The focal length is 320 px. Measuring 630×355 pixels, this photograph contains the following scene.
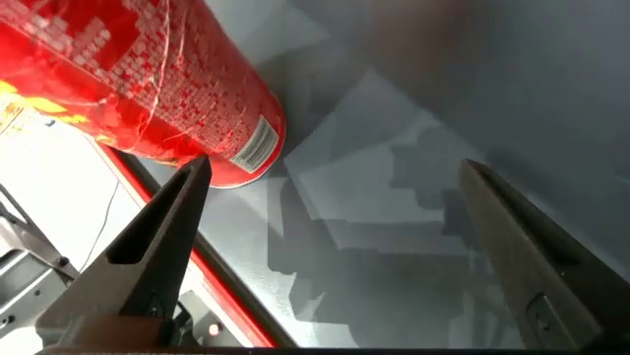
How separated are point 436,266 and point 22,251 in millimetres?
408

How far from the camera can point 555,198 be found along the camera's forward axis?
17.8 centimetres

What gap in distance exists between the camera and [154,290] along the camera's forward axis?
78 mm

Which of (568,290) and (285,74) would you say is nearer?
(568,290)

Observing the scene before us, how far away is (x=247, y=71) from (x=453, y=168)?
0.418 ft

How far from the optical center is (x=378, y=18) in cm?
22.0

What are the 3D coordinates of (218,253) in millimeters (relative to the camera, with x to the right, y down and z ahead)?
(-57, 46, 193)

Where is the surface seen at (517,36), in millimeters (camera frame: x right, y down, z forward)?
(131, -90, 204)

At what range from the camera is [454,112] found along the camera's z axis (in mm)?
197

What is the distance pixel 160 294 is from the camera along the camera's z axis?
0.082 metres

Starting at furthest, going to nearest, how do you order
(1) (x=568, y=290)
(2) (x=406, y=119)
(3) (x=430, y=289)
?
(2) (x=406, y=119) > (3) (x=430, y=289) > (1) (x=568, y=290)

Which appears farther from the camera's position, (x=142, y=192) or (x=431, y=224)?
(x=142, y=192)

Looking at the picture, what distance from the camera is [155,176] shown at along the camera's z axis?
212 millimetres

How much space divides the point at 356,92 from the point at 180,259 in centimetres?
15.4

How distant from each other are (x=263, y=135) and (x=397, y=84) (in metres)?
0.096

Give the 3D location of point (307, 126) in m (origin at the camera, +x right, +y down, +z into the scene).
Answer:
(-0.004, -0.032, 0.207)

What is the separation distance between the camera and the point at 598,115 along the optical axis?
186 mm

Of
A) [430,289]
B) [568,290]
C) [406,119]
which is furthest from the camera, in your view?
[406,119]

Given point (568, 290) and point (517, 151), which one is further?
point (517, 151)

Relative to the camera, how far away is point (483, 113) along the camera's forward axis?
0.637 feet

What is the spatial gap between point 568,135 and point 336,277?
158 millimetres

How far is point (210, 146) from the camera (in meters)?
0.136

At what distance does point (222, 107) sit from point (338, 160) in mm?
90
